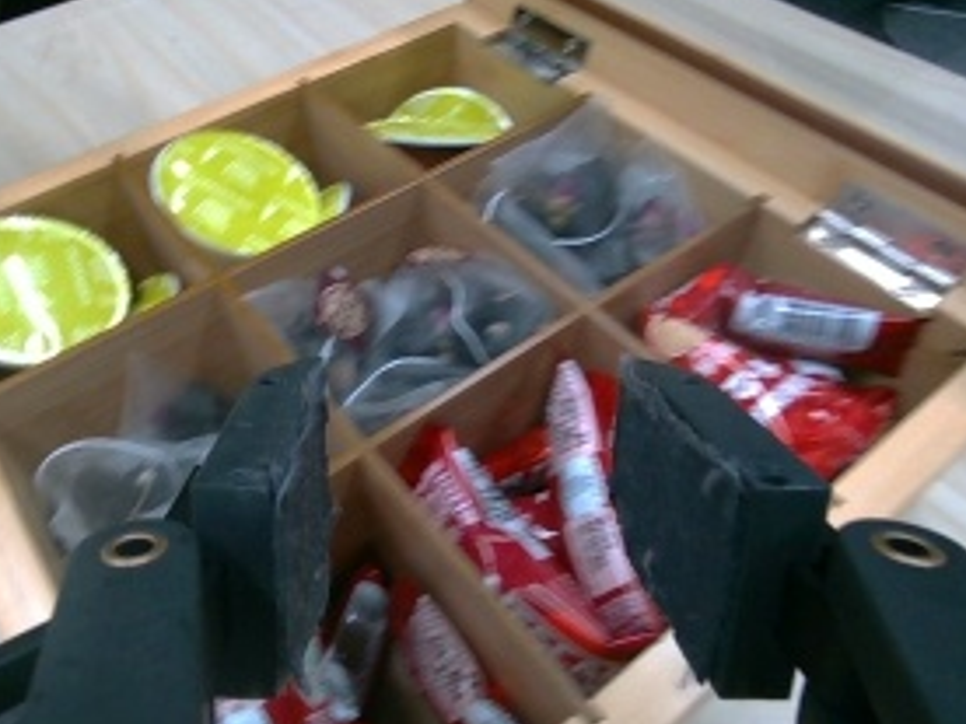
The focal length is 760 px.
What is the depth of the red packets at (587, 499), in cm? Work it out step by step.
Actual size: about 6.1 cm
Edge pixels: (552, 390), (638, 653)
Size in the image = sqrt((638 - 552)^2 + (653 - 390)^2) = 277 px
Depth = focal length * actual size / size in the image = 760 * 6.1 / 277 = 16.7 cm
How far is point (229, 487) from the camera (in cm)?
6.7
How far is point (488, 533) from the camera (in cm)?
16.1
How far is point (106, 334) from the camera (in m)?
0.194
